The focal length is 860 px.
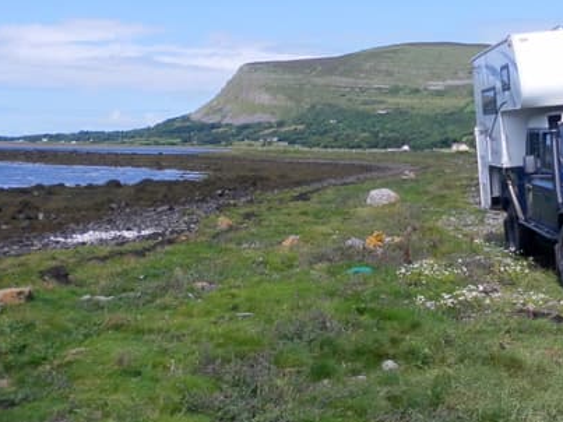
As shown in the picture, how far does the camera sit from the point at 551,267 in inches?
594

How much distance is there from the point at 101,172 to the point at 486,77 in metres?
60.3

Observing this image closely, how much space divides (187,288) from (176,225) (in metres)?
15.5

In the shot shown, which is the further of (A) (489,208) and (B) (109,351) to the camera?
(A) (489,208)

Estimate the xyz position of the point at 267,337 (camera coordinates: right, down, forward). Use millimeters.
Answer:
(-160, 1493, 10260)

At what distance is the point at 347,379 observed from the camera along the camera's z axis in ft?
28.8

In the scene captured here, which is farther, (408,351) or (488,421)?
(408,351)

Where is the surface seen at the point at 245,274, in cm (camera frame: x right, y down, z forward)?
(-64, 113, 1547)

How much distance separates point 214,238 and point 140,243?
84.5 inches

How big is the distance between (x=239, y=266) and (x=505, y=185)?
216 inches

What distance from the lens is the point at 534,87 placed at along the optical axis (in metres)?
14.0

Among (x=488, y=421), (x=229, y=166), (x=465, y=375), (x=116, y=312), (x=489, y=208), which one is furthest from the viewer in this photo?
(x=229, y=166)

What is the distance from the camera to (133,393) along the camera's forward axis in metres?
8.51

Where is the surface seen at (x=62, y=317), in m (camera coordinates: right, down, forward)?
(-2.99, 1.47, 12.22)

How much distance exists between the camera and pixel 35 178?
6594 centimetres

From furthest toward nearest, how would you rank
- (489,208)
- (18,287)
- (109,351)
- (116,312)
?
(489,208), (18,287), (116,312), (109,351)

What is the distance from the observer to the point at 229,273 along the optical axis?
1581 centimetres

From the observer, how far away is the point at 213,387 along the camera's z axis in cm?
857

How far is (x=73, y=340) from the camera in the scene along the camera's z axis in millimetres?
10989

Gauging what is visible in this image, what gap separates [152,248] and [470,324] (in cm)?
1311

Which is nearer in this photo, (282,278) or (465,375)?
(465,375)

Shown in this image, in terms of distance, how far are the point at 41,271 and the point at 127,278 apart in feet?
11.2

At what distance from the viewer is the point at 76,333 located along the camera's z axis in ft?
37.1
